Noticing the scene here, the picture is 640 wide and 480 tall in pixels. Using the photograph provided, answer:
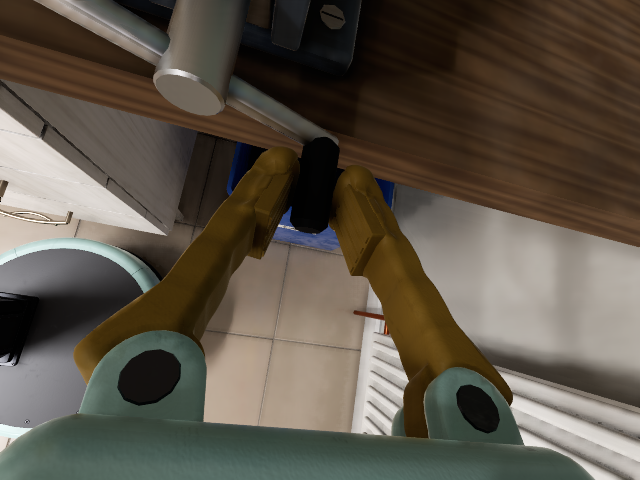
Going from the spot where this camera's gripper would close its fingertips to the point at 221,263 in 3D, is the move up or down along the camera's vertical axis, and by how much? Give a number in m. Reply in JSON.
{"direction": "down", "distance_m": 0.029}

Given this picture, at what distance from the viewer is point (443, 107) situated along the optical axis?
183mm

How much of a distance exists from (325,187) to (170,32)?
0.07 meters

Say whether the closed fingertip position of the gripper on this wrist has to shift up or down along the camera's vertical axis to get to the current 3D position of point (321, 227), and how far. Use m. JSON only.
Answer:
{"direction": "down", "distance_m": 0.018}

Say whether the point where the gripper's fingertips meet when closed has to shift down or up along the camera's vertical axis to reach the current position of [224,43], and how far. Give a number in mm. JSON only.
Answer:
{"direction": "up", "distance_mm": 39}

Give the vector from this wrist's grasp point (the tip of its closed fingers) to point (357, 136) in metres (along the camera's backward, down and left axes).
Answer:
(-0.031, -0.032, -0.023)

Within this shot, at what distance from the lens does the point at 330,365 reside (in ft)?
3.26

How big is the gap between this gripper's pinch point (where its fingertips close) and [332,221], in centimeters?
1.7

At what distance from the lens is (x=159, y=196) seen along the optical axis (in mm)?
677

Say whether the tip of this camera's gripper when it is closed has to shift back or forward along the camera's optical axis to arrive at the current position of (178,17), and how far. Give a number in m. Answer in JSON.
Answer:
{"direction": "back", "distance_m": 0.040}

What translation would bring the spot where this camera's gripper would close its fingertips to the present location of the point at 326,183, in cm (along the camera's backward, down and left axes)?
(0.9, 0.0, -0.5)

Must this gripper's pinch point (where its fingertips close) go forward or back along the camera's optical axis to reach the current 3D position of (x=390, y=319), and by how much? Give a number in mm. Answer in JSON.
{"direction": "back", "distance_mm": 38}

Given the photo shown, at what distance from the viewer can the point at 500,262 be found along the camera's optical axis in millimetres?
558

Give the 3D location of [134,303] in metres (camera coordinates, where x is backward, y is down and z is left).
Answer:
(-0.063, 0.013, 0.038)

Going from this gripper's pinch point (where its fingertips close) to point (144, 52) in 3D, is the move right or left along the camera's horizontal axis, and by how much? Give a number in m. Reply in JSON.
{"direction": "left", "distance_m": 0.049}

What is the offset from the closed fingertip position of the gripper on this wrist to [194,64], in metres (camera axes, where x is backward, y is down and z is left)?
(0.043, -0.029, 0.034)

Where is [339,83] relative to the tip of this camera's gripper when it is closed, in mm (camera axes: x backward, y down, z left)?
(-34, -62, -13)

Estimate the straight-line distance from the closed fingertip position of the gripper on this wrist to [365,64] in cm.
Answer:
9.0

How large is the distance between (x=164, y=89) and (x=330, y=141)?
62 mm
